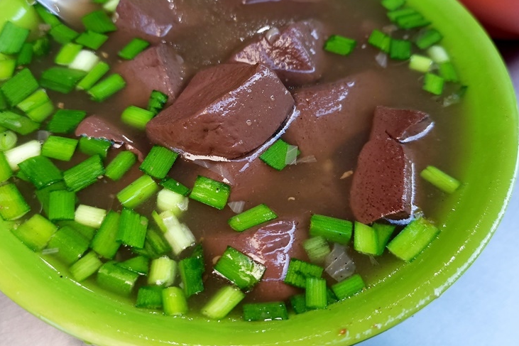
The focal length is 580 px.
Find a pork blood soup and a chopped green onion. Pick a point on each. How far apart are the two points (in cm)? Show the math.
Pork blood soup: at (225, 131), depth ≈ 15.9 cm
Chopped green onion: at (412, 239), depth ≈ 14.6 cm
Difference in the image plane ≈ 5.5 cm
Depth difference = 15.9 - 14.6 = 1.3 cm
Distance = √(difference in the image plane² + depth difference²) = √(5.5² + 1.3²) = 5.7 cm
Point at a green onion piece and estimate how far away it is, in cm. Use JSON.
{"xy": [14, 122], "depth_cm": 16.5}
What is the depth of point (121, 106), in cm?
17.8
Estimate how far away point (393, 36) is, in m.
0.20
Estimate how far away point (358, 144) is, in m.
0.17
